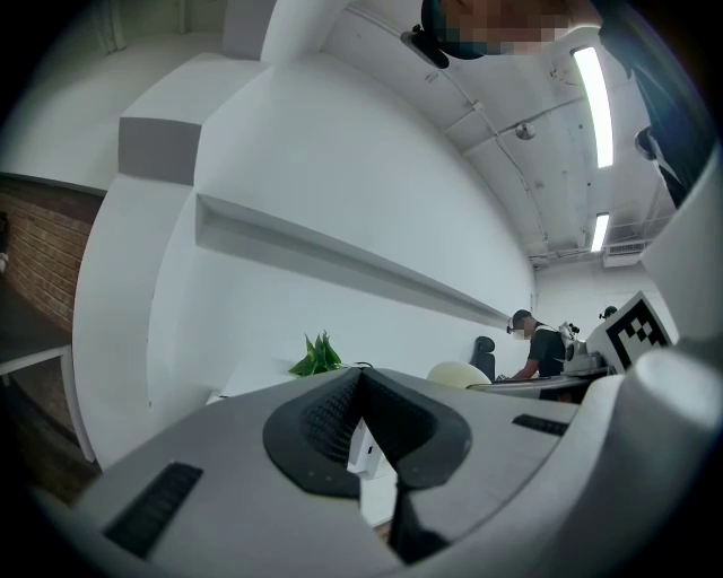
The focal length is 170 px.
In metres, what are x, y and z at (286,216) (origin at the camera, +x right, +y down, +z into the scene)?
(-0.267, -0.254, 0.556)

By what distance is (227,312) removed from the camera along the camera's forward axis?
1.832ft

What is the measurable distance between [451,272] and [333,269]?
2.450 feet

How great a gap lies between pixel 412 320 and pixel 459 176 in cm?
143.6

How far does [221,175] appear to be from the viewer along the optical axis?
43.8 cm

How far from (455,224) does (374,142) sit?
80.0 centimetres

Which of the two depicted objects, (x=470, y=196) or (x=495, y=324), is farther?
(x=495, y=324)

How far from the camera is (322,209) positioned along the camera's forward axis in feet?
2.054

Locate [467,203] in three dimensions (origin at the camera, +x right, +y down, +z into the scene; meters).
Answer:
(0.963, -0.758, 1.314)

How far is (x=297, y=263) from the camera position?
0.716m

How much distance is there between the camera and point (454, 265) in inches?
41.51

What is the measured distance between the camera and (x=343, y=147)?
700 millimetres

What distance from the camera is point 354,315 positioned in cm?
82.6

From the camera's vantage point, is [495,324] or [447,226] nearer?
[447,226]

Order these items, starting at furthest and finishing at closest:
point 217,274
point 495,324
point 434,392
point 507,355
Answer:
1. point 507,355
2. point 495,324
3. point 217,274
4. point 434,392

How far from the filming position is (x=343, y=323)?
79.6 centimetres

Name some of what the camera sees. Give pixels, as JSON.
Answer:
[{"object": "food", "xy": [458, 374]}]

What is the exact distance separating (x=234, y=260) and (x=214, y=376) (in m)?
0.472
